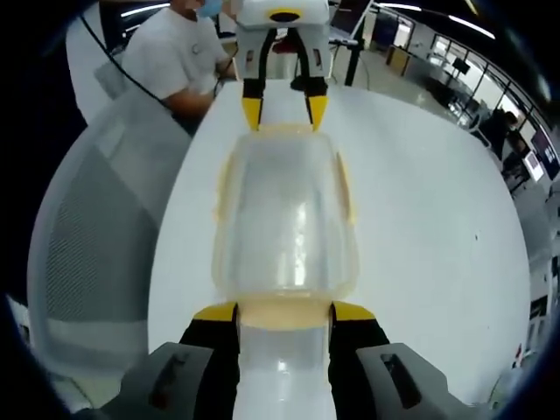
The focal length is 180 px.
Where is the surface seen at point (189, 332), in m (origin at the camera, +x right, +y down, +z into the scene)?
(-0.046, 0.057, 0.069)

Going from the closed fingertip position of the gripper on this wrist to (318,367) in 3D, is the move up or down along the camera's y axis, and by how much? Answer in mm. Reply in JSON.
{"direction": "down", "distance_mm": 123}

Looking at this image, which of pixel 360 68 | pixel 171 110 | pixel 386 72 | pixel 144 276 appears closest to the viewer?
pixel 144 276

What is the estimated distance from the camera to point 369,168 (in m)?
0.29

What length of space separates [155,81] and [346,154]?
0.55m

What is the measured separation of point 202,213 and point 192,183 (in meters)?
0.06

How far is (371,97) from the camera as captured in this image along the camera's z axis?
17.05 inches

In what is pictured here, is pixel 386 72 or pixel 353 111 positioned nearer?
pixel 353 111

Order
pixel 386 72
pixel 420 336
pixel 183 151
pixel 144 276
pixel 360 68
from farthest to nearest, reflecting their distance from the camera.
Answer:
pixel 386 72 > pixel 360 68 > pixel 183 151 > pixel 144 276 > pixel 420 336

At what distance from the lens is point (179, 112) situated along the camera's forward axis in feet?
1.54

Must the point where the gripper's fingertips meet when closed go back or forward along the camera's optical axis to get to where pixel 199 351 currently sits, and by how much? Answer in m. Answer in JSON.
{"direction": "back", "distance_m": 0.073}

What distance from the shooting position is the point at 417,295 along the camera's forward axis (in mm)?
196

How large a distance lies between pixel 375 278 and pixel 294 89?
47.3 centimetres

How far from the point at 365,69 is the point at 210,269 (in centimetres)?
396.2

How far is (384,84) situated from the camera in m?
2.21

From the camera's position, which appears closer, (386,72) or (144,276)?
(144,276)

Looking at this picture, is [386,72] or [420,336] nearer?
[420,336]

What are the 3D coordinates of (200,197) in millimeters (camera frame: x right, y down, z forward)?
(-122, -28, 256)

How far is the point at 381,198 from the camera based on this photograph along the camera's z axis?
264 mm

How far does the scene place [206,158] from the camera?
11.42 inches

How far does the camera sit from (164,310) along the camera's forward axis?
0.600 feet

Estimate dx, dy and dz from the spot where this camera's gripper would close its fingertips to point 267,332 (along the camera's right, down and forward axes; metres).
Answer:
(-0.029, 0.078, 0.053)

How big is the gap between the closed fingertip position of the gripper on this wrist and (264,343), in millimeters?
106

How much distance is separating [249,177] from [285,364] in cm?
22.3

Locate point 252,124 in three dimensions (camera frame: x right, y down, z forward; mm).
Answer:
(-35, -104, 190)

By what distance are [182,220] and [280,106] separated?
319 mm

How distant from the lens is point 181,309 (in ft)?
0.61
